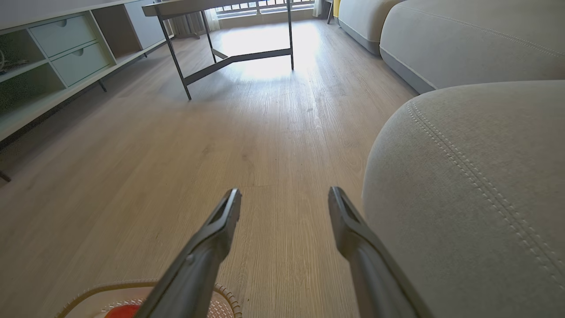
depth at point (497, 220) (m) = 0.160
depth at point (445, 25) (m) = 0.747
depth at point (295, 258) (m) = 0.496
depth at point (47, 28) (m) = 1.031
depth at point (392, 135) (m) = 0.315
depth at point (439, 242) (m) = 0.207
